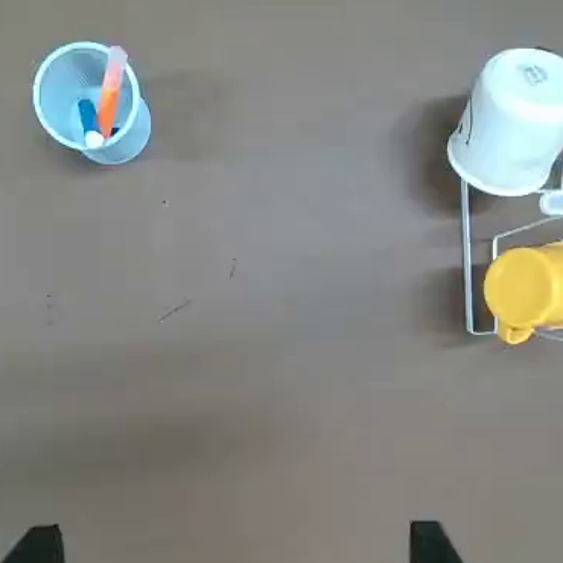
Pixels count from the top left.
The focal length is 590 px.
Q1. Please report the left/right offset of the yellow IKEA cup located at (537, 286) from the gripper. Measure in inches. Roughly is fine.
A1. 9 in right

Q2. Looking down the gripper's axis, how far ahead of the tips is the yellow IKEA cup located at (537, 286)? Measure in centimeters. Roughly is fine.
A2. 32 cm

